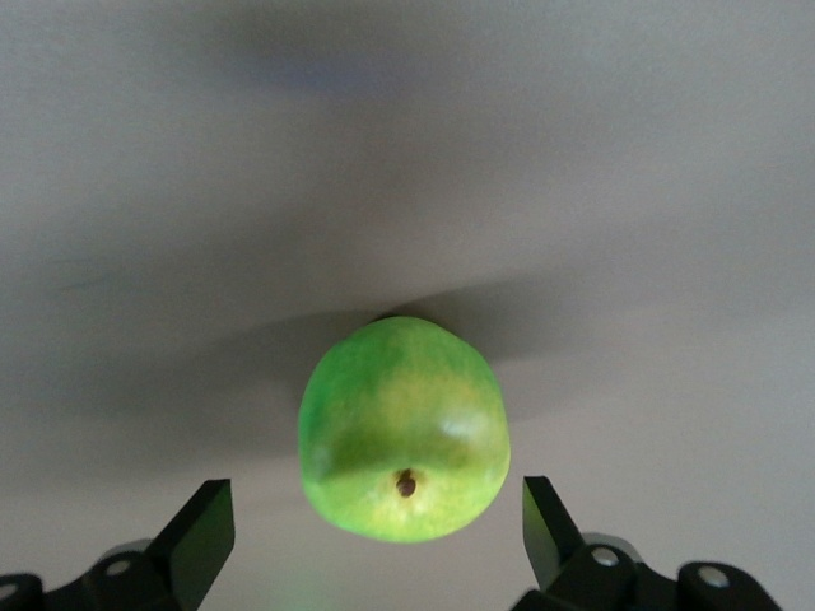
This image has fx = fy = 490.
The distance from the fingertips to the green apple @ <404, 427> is 2 centimeters.
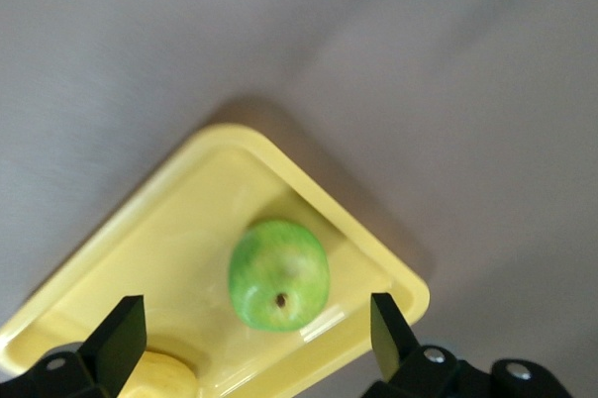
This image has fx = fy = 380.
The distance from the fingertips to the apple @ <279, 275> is 12 centimeters.
